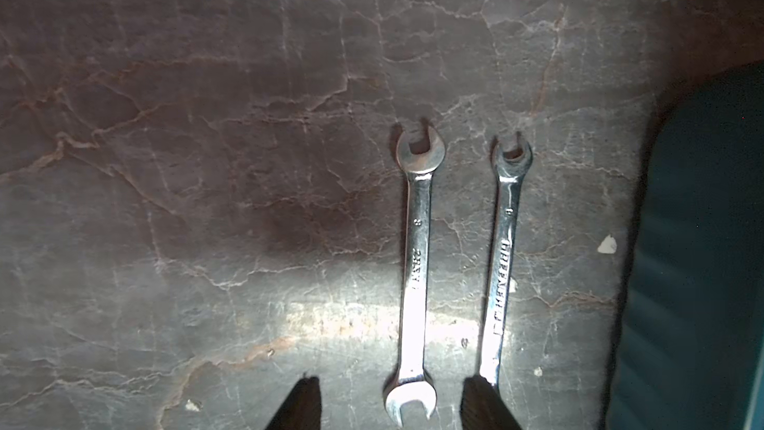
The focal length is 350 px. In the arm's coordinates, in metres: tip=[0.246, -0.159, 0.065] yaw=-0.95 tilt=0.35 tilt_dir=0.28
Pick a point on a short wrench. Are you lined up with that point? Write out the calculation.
Short wrench: pixel (417, 274)
Spot straight below the gripper: (376, 299)
Gap right in the image ≈ 0.017 m
Gap up in the image ≈ 0.012 m
Image right, in the arm's axes = (cos(yaw), sin(yaw)) = (cos(-0.95), sin(-0.95)) = (0.582, -0.813)
Image up, in the arm's axes = (-sin(yaw), cos(yaw)) = (0.813, 0.582)
Move = gap right · image right + gap up · image up = 0.017 · (0.582, -0.813) + 0.012 · (0.813, 0.582) = (0.020, -0.007) m
Goal = tip + move = (0.246, -0.159) + (0.020, -0.007) = (0.266, -0.166) m
Length of the move = √(0.020² + (-0.007)²) = 0.021 m
Lined up (within 0.02 m)? 0.021 ≥ 0.02, so no
